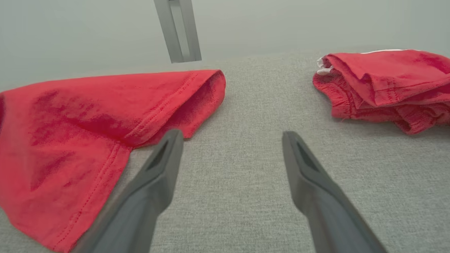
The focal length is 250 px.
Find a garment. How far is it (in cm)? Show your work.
Location: (41, 147)
Endpoints: (57, 81), (67, 252)
Apparent size = sqrt((67 - 57)^2 + (252 - 81)^2) = 171 px
True size: about 14.2 cm
Depth = focal length * true size / apparent size = 250 * 14.2 / 171 = 20.8 cm
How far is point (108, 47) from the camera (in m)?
0.739
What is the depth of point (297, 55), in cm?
41.9
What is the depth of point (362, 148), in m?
0.228
